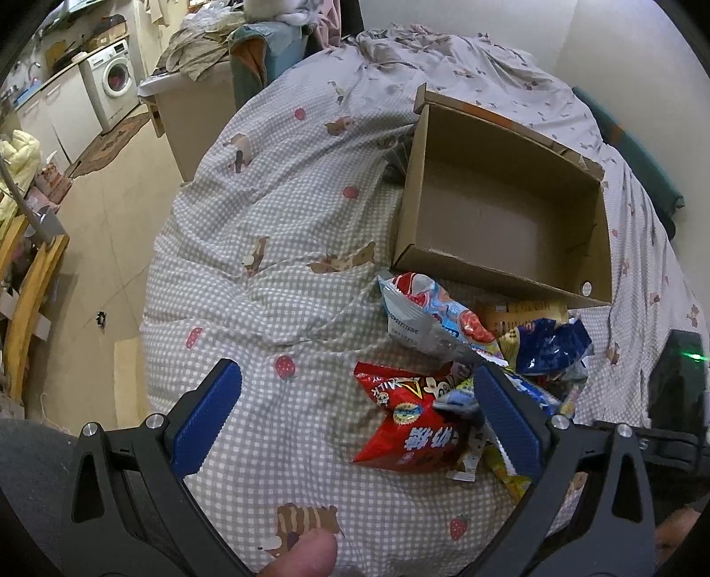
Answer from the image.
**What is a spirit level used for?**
It is used to check whether a surface is perfectly horizontal or vertical.

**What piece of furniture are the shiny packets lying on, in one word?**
Bed

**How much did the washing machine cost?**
The photo can't tell us what the washing machine cost.

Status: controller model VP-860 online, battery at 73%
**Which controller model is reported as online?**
Model VP-860

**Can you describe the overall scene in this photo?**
A gripper with blue pads is held over a bed with a checked cover, where an open cardboard box sits beside a pile of colourful packets. In the background there is a tiled floor, a white washing machine and some piled-up fabric.

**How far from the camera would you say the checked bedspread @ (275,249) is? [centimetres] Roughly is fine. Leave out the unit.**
30

